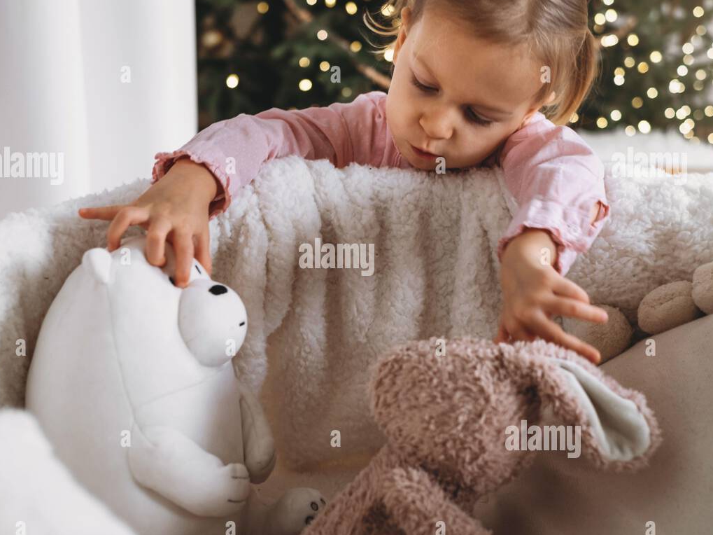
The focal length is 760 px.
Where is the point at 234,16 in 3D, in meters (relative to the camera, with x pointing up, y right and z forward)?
(0.92, -0.45, 2.83)

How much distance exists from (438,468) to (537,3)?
540 millimetres

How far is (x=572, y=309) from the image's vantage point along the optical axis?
0.64 metres

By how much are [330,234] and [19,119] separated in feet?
1.57

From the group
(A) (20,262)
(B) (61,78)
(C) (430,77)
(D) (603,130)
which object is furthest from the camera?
(D) (603,130)

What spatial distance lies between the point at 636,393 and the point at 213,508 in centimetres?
36

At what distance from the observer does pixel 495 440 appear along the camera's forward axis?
587mm

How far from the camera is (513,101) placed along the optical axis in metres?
0.86

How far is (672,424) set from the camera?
2.25 feet

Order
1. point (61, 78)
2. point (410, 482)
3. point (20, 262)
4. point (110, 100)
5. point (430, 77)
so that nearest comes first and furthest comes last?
point (410, 482) < point (20, 262) < point (430, 77) < point (61, 78) < point (110, 100)

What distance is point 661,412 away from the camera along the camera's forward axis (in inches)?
27.6

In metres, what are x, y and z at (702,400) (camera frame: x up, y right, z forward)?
(-0.12, 0.31, 0.68)

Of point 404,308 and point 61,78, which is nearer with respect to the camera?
point 404,308

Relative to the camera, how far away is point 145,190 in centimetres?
80

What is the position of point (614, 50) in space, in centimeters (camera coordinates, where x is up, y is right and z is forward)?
(67, 80, 242)

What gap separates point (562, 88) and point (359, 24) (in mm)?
1444

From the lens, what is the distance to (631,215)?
0.83 meters

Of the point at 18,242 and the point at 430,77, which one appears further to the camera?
the point at 430,77

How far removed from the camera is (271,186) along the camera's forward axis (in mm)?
816

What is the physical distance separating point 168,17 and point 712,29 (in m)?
2.88

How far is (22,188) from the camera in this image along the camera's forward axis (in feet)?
3.43

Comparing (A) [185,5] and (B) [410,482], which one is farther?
(A) [185,5]

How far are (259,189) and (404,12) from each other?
1.04ft
